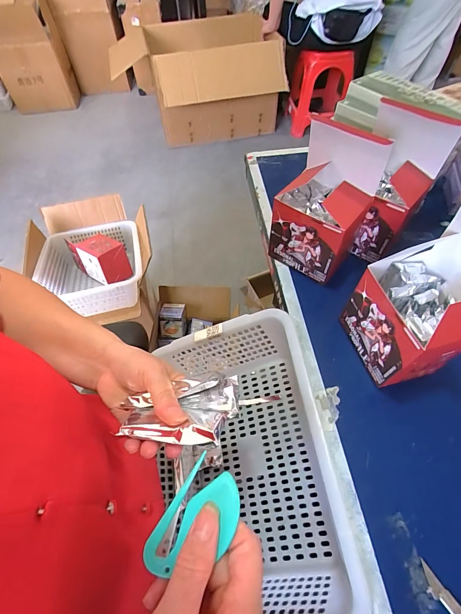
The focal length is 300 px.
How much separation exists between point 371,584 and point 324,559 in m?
0.109

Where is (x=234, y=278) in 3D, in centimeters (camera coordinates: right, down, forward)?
(2.0, -14.1, 149.3)

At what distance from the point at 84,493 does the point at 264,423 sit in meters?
0.295

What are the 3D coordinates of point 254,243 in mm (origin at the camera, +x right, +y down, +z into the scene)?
(122, -326, 1560)

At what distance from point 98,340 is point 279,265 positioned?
0.294 m

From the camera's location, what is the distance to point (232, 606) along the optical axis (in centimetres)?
16.9

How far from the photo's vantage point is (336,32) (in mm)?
1675

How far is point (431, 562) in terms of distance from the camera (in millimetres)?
282

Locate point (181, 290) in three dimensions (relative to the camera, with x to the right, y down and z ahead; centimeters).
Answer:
(-17.6, -6.1, 109.2)

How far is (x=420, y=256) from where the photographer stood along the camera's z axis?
0.355m

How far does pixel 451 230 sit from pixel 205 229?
145.1 centimetres

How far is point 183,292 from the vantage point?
3.585ft

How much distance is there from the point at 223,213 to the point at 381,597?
5.418 feet

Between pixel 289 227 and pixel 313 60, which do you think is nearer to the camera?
pixel 289 227

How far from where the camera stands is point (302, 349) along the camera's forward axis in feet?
1.334

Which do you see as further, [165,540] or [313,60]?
[313,60]

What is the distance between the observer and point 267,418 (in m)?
0.477

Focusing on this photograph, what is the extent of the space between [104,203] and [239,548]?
997 millimetres

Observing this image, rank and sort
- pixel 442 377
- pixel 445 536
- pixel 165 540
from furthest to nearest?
pixel 442 377 > pixel 445 536 > pixel 165 540

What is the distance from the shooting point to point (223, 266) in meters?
1.531

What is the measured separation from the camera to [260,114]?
6.644 feet

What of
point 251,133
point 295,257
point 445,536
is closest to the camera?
point 445,536

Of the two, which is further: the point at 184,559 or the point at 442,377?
the point at 442,377
